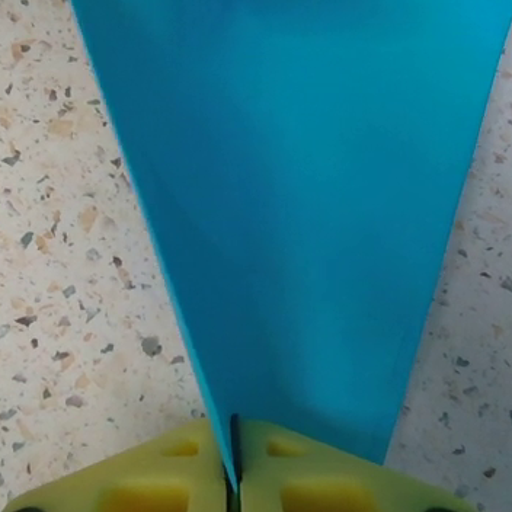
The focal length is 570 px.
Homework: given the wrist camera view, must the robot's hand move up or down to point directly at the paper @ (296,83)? up
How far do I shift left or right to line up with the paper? right 1.4 centimetres
